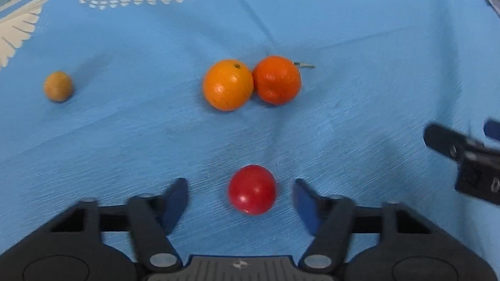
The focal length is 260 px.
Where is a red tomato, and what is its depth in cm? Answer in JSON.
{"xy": [252, 184], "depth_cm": 15.1}
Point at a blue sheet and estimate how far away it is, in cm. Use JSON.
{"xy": [407, 47], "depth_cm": 24.5}
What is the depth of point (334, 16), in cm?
25.7
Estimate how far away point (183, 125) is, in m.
0.19
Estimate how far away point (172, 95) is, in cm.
19.8
